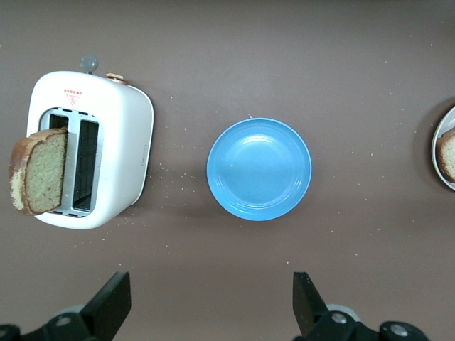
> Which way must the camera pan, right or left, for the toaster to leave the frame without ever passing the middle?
Right
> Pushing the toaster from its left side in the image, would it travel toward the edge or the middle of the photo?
The middle
